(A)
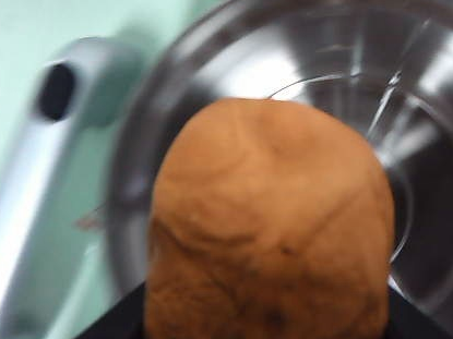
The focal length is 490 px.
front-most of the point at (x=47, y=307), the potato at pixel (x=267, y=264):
the potato at pixel (x=267, y=264)
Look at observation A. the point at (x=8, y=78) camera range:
9.2 in
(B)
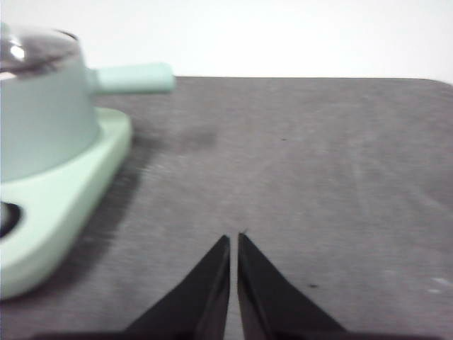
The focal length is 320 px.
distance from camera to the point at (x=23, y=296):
9.5 in
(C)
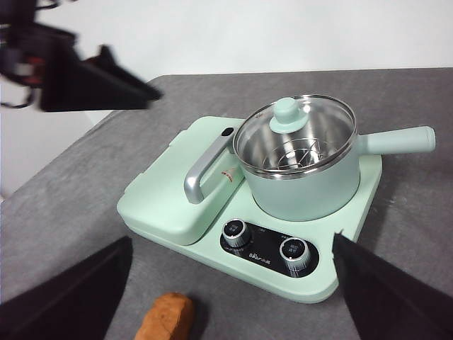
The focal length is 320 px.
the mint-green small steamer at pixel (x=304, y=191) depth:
14.8 in
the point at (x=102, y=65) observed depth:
12.2 in
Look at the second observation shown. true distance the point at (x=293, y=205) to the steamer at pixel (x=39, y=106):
9.8 in
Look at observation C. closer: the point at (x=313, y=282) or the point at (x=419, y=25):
the point at (x=313, y=282)
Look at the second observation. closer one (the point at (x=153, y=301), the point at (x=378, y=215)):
the point at (x=153, y=301)
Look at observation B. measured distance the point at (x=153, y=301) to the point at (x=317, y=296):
4.9 in
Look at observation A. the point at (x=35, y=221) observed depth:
7.5 in
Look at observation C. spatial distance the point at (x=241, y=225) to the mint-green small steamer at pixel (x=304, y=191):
3.8 in
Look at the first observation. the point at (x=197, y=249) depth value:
3.2 in
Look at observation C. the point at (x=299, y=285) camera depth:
14.0 in
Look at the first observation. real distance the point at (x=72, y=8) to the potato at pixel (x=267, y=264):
7.4 in
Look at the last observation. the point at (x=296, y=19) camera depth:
29.8 in
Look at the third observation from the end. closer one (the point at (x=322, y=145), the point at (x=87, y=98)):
the point at (x=322, y=145)
